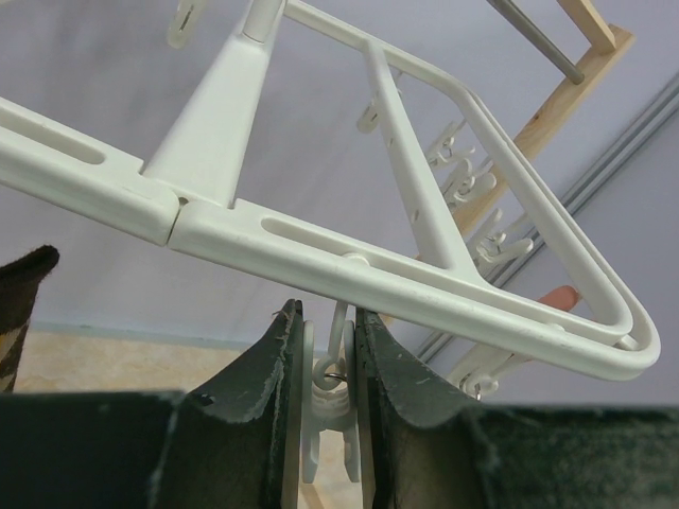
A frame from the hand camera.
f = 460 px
Q: distance between the white clip at <330, 395> and the spot at <470, 68>? 55.2 centimetres.
Say which is nearer to the lens: the spot at <224, 315> or the white clip at <330, 395>. The white clip at <330, 395>.
What's the z-distance of the spot at <83, 335> from the camera? 59.0 centimetres.
